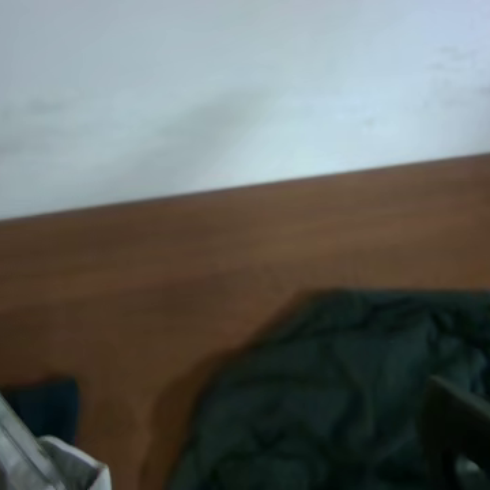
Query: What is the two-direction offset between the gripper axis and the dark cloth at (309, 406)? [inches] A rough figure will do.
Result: 4 inches right, then 11 inches down
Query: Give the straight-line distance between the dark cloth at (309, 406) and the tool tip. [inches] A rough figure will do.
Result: approx. 17 inches
